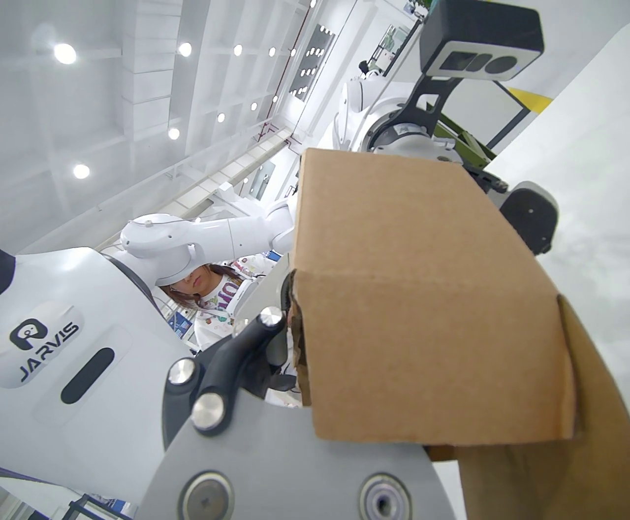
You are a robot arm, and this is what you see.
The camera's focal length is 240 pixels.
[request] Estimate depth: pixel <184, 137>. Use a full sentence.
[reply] The camera's distance to pixel <184, 137> comes out to 16.5 feet.
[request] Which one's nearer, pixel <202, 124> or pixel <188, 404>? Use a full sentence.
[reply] Between pixel <202, 124> and pixel <188, 404>, the lens is nearest to pixel <188, 404>.
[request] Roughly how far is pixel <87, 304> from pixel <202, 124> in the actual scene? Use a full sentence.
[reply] Taking depth into account, pixel <87, 304> and pixel <202, 124> are 19.8 feet apart.
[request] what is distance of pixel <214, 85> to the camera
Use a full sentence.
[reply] Measured from the camera, pixel <214, 85> is 15.8 feet away.
